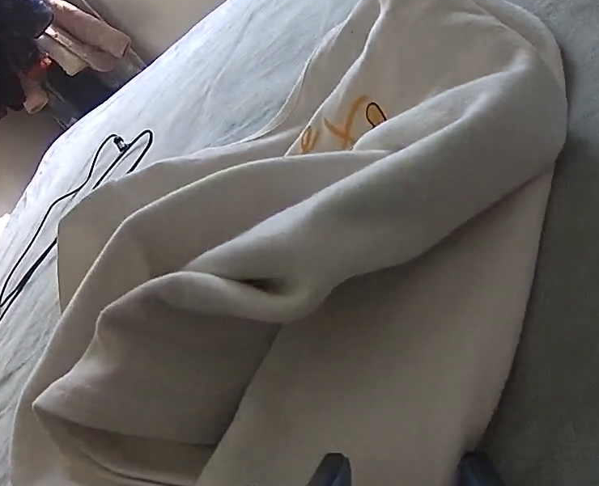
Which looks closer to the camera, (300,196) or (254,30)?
(300,196)

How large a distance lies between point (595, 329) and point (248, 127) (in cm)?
38.4

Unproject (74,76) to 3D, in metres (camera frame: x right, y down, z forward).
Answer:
(-1.010, -0.753, 2.485)

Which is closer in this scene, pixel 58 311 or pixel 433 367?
pixel 433 367

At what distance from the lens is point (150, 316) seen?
16.4cm

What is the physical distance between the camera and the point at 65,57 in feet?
7.748

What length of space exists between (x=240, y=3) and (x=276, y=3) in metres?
0.370

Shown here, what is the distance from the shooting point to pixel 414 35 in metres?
0.242

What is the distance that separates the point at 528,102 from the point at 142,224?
13.0 cm

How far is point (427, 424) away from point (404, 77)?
16.0 cm

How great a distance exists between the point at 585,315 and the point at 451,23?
0.441ft

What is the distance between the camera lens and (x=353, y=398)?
147 mm

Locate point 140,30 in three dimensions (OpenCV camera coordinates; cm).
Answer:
(-73.5, -96.3, 253.9)

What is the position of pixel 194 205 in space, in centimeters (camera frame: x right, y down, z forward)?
(-3.5, -1.3, 19.6)

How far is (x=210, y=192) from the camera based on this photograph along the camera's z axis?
0.195m

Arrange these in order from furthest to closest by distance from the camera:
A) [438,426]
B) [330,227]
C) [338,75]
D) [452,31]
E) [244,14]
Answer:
[244,14], [338,75], [452,31], [330,227], [438,426]

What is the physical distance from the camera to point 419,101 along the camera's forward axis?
23.9 cm

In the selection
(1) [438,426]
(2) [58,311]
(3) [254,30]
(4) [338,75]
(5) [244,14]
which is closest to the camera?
(1) [438,426]

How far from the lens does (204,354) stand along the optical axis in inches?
6.36

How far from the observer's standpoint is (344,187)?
15.6 centimetres

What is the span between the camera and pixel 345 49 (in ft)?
1.071

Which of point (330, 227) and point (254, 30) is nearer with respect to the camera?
point (330, 227)
